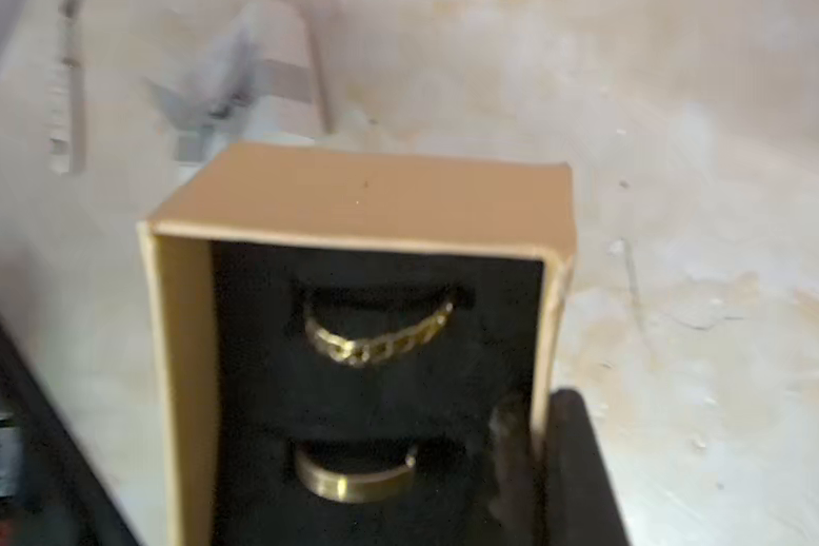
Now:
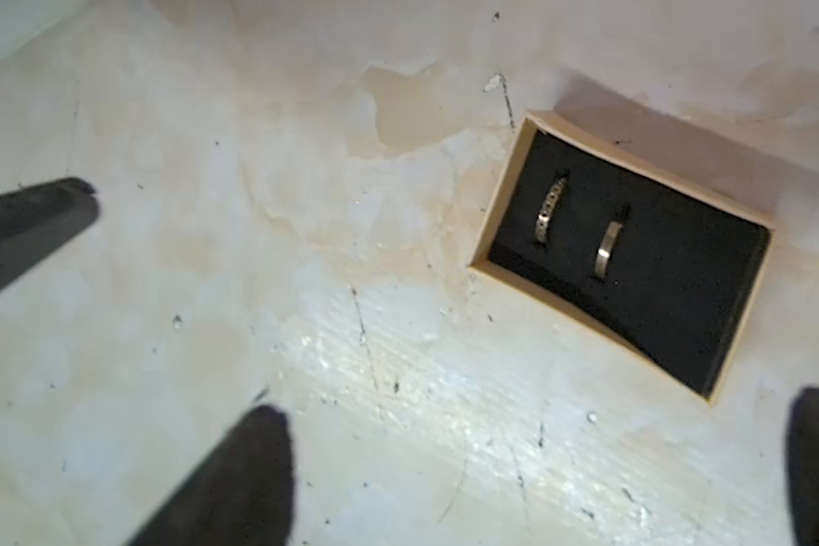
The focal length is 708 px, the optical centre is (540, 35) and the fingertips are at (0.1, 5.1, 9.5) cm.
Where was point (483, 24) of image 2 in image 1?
[611, 192]
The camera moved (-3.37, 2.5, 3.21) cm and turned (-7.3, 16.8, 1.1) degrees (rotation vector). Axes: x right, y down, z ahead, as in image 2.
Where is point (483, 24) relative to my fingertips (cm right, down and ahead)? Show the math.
In image 1: (611, 192)
Lens distortion: small
Corrected for the turn = (611, 192) rotated by (7.3, -16.8, -1.1) degrees = (404, 101)
Shift in x = 404 - 483 = -79 px
Pixels from centre = 404 - 540 = -136 px
Depth = (focal length * move right - pixels from centre * move ahead) / shift = (708 * (-3.37) - (-136) * 3.21) / (-79) = (-2385.96 - (-436.56)) / (-79) = -1949.4 / (-79) = 24.7 cm
Right of the camera = (x - centre x) * depth / focal length = (483 - 540) * 24.7 / 708 = -2.0 cm
Down from the camera = (y - centre y) * depth / focal length = (24 - 35) * 24.7 / 708 = -0.4 cm
From the fingertips = (right, down, depth) - fingertips = (-2.0, -0.4, 24.7) - (0.1, 5.1, 9.5) = (-2.1, -5.5, 15.2) cm
Would closing now pinch that exact spot? no
